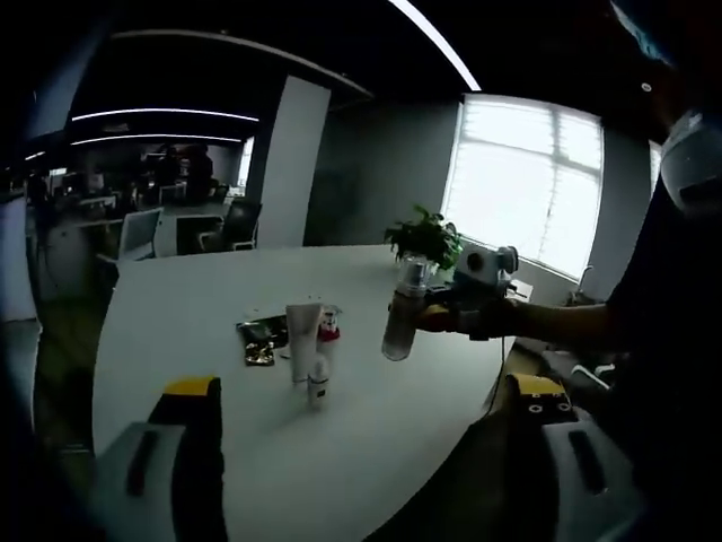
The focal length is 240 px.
Q1. Which one is less deep in the scene, the potted plant or the white squeeze tube at (301, 316)?
A1. white squeeze tube

Q2. Would you mind estimating how wide the bottle at (407, 304) is? In cm, please. Leave out the unit.
A2. 3.1

Q3. What's the 3D distance the bottle at (407, 304) to the potted plant at (432, 237)? In cm, please. Leave out the unit.
A3. 93.1

Q4. I'd like the distance from the camera to the bottle at (407, 304). In cm, please. Leave out the unit.
A4. 25.0

